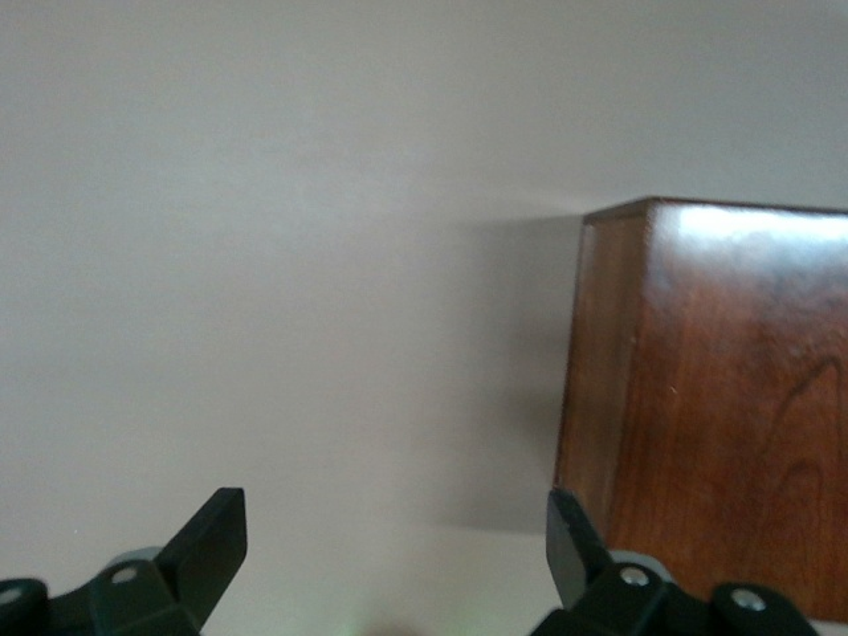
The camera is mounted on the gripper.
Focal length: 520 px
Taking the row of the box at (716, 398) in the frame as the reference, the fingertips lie below it.
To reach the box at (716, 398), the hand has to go right.
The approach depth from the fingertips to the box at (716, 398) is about 24.8 centimeters.
